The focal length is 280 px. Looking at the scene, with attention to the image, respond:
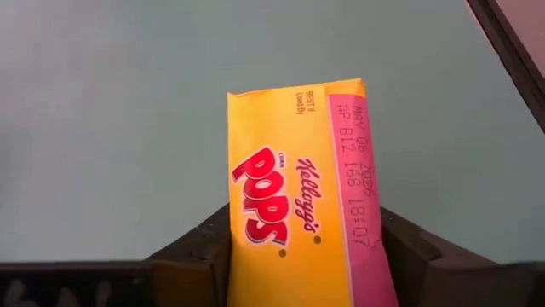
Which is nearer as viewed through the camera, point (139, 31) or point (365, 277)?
point (365, 277)

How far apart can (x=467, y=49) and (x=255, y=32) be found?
17.1 cm

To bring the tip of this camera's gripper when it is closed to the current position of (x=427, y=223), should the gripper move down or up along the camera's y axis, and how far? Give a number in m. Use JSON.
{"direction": "down", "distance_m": 0.023}

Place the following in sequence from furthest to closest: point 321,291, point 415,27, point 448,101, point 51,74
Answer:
point 51,74
point 415,27
point 448,101
point 321,291

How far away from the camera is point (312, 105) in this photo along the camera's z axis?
77mm

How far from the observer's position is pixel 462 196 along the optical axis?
0.175 m

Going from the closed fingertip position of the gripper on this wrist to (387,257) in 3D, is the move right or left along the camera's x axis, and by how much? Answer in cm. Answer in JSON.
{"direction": "right", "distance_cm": 1.8}

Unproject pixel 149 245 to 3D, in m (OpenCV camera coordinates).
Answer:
(-0.088, 0.062, 0.192)

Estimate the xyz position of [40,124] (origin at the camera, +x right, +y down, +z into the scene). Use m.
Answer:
(-0.207, -0.028, 0.240)

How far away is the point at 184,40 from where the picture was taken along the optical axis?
25.1 centimetres

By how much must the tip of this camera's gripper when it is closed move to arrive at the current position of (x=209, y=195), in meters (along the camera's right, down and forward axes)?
(-0.057, 0.009, 0.089)

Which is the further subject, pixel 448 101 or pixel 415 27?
pixel 415 27

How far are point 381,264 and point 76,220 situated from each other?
225 millimetres

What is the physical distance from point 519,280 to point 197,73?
24.0 centimetres

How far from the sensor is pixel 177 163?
8.31 inches

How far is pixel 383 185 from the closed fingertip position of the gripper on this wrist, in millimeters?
98

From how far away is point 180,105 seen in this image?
22.8 cm

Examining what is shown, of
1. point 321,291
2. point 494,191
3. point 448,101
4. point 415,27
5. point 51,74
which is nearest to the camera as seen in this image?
point 321,291

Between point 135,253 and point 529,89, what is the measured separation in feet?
0.982

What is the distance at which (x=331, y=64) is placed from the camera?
0.223 metres

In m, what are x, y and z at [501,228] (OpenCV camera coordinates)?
(0.138, 0.044, 0.166)

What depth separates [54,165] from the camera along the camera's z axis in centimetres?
22.5

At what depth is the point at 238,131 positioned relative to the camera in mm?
79

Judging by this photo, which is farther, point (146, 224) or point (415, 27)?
point (415, 27)

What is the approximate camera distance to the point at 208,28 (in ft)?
0.828

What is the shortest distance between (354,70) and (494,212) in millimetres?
135

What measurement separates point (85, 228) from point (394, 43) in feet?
0.915
